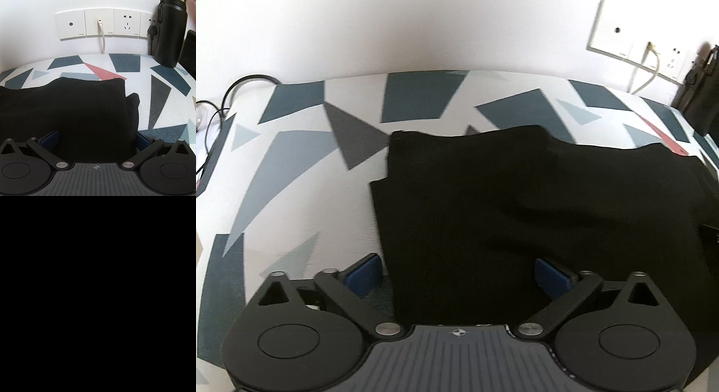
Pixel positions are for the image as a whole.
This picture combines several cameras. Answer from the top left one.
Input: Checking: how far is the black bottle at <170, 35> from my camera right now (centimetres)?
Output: Approximately 22.6 centimetres
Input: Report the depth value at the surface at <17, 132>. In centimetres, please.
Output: Approximately 12.4 centimetres
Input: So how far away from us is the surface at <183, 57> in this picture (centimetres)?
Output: Approximately 29.8 centimetres
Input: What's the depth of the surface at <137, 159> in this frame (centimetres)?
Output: Approximately 5.9 centimetres
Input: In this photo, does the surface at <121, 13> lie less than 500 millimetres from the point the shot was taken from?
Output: Yes
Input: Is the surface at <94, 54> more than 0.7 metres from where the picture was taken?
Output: No
